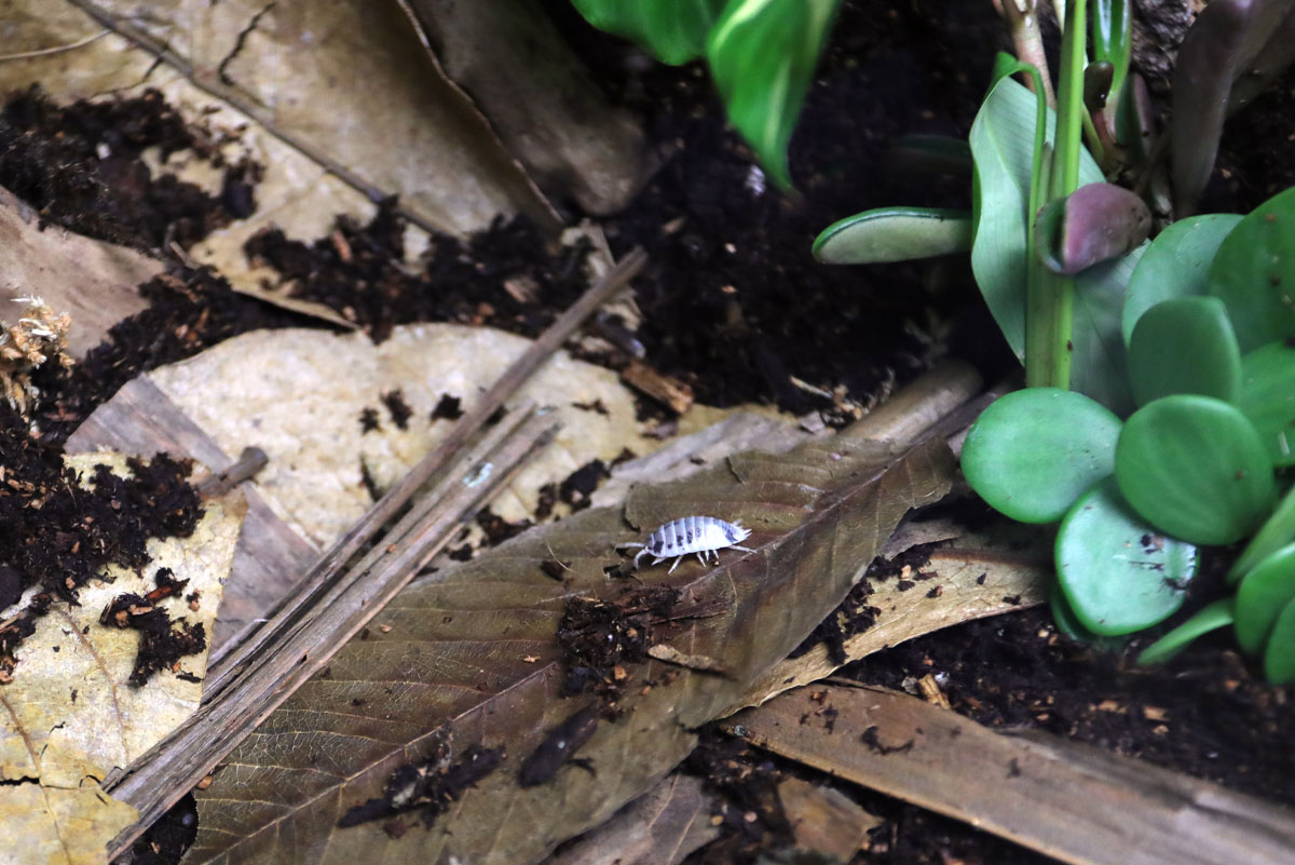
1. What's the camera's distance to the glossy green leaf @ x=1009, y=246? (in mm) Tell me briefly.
Depth: 126 millimetres.
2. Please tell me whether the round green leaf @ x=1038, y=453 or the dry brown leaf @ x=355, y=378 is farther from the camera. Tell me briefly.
The dry brown leaf is the more distant one.
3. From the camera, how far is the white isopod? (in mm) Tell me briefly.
Close to 125 millimetres.
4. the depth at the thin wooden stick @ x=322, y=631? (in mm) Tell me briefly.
Around 129 millimetres.
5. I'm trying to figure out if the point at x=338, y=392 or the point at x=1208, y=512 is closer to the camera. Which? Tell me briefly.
The point at x=1208, y=512 is nearer the lens.
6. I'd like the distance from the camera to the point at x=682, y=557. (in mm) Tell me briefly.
I'd say 127 millimetres.
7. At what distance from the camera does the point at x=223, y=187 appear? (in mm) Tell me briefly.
159 millimetres.
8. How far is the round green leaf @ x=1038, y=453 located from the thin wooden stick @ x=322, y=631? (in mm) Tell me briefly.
Approximately 82 millimetres.
